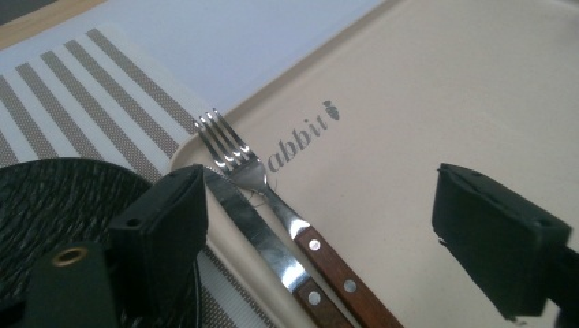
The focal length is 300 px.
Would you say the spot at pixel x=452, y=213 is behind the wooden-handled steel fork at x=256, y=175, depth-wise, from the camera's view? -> No
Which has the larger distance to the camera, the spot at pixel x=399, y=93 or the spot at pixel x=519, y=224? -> The spot at pixel x=399, y=93
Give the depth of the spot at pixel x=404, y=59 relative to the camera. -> 24.9 centimeters
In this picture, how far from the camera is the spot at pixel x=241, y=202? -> 18.5 centimeters
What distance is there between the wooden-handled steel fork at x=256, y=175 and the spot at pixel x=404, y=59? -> 16.2 centimeters
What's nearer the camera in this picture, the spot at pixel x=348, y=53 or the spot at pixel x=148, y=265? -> The spot at pixel x=148, y=265
